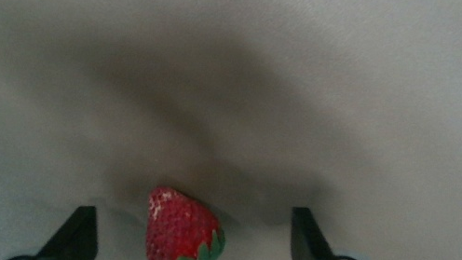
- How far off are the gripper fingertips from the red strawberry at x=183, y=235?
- 1.0 inches
